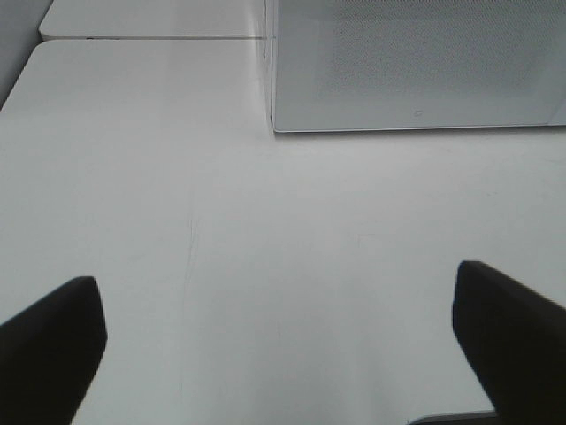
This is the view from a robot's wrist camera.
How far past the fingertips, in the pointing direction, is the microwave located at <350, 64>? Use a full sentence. Along the tool axis, the microwave located at <350, 64> sits beyond the tool tip by 0.377 meters.
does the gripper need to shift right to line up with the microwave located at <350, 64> Yep.
